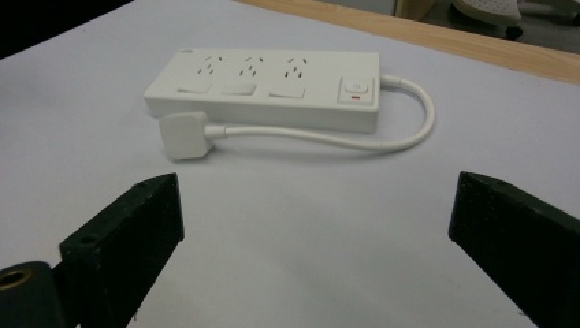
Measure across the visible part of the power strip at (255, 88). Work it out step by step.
Physical size ≈ 21.1 cm
Opposite edges: (149, 86), (378, 92)
Apparent size = sqrt((378 - 149)^2 + (92 - 86)^2) = 229 px
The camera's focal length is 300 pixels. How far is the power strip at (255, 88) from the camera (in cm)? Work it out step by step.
Depth = focal length * physical size / apparent size = 300 * 21.1 / 229 = 27.6 cm
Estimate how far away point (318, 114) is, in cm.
24.6
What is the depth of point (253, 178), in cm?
22.9
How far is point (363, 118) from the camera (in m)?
0.239
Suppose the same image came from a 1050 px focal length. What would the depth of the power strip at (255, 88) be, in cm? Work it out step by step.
Depth = focal length * physical size / apparent size = 1050 * 21.1 / 229 = 96.7 cm
